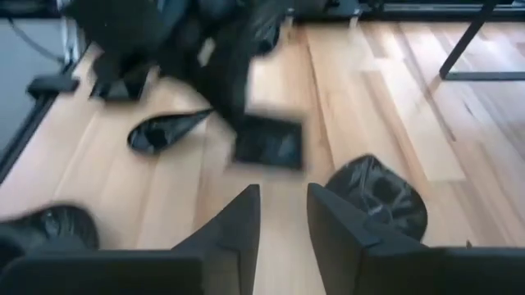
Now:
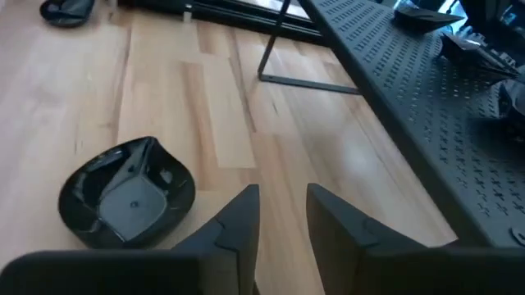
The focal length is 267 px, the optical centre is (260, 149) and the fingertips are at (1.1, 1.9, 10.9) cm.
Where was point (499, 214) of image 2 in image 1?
out of view
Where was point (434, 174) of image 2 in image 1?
out of view
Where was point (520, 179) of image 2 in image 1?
out of view
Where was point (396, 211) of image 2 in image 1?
out of view
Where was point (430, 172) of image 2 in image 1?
out of view
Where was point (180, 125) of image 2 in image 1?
[379, 139]
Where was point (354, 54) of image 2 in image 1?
out of view
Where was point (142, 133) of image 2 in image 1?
[353, 151]
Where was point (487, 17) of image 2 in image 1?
out of view
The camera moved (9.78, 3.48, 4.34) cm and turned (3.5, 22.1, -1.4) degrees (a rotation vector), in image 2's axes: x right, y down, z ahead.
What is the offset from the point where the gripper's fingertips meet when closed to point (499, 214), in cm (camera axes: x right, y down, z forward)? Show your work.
Same point in image 1: out of view, so can't triangulate
Estimated depth ≈ 13.4 cm
Right of the camera ≈ 12.2 cm
Down from the camera ≈ 3.3 cm
Offset = (right, down, depth) − fingertips = (12.2, 3.3, 13.4) − (1.1, 1.9, 10.9) = (11.1, 1.4, 2.5) cm
Between the fingers? no
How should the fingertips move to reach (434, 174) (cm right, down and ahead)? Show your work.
Same point in image 1: out of view, so can't triangulate
Estimated depth ≈ 14.2 cm
Right of the camera = (x − centre x) × depth ÷ focal length = (434 − 260) × 14.2 ÷ 267 = 9.3 cm
Down from the camera = (y − centre y) × depth ÷ focal length = (174 − 149) × 14.2 ÷ 267 = 1.3 cm
Offset = (right, down, depth) − fingertips = (9.3, 1.3, 14.2) − (1.1, 1.9, 10.9) = (8.2, -0.6, 3.3) cm
Between the fingers? no
